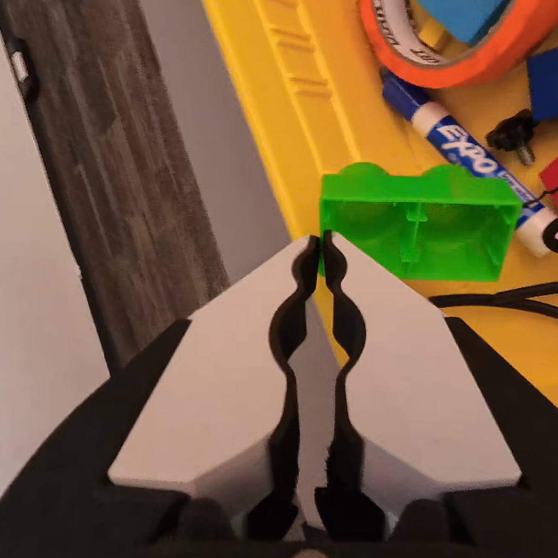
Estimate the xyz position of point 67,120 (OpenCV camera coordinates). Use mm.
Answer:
(-1027, -787, 2271)

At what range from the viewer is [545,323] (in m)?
0.20

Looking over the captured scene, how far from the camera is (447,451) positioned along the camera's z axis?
2.58 inches

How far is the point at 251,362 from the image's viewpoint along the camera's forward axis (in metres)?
0.09

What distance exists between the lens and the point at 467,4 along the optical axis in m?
0.18

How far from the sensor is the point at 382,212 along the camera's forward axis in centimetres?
14.9

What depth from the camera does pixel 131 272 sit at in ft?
7.07

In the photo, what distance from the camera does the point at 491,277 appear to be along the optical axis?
0.14 m

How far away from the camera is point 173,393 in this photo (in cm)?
8.1

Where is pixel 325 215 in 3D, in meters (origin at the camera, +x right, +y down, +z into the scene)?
(0.017, -0.021, 0.144)

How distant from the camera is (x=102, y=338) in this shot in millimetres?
2561

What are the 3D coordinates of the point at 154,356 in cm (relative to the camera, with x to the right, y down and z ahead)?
(-2.4, 1.6, 9.0)
